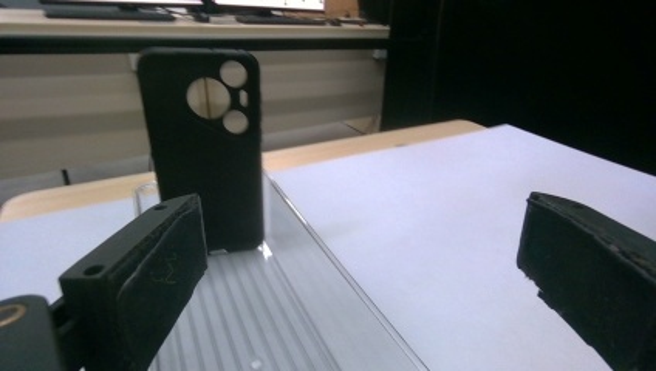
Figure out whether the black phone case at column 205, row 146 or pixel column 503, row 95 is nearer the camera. It looks like the black phone case at column 205, row 146 is nearer.
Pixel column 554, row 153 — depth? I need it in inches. Approximately 22.0 inches.
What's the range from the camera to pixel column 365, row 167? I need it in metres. 0.466 metres from the camera.
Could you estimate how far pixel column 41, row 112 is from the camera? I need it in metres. 1.122 metres.
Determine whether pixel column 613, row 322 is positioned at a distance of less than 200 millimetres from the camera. Yes.
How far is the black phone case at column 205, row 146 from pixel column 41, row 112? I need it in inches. The distance is about 49.4 inches.
